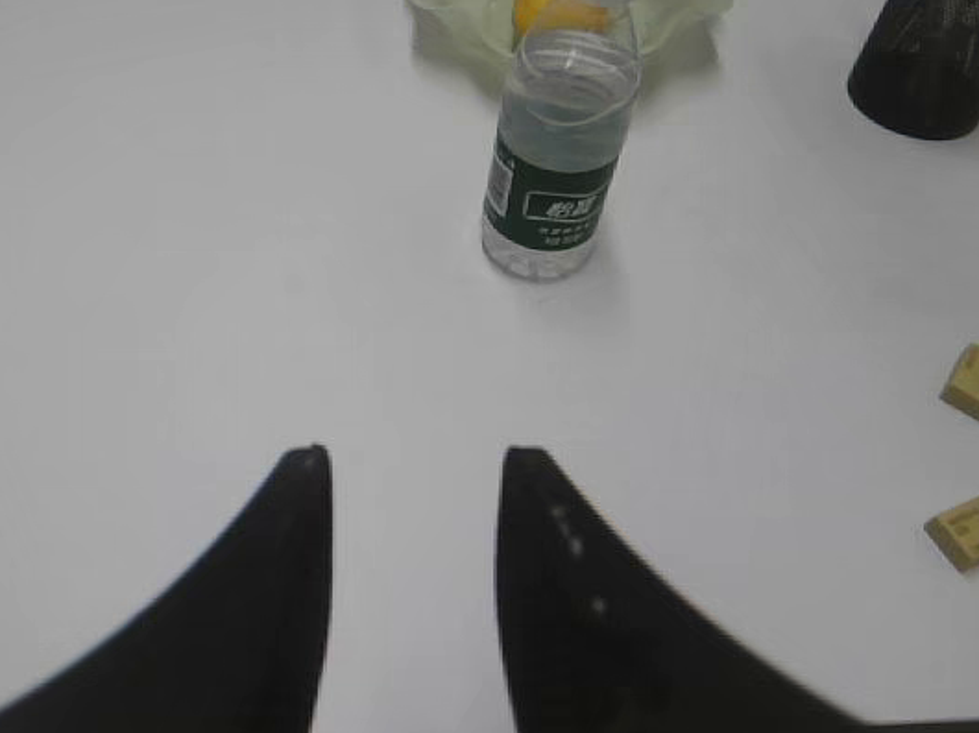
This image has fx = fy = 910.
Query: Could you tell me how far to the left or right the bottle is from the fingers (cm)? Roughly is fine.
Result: right: 7
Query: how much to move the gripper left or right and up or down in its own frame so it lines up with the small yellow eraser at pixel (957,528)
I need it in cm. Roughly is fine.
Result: right: 22, down: 15
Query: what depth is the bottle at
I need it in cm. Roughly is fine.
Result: 37
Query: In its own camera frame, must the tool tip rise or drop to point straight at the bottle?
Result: up
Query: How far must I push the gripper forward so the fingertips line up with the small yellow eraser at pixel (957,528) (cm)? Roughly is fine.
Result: 20
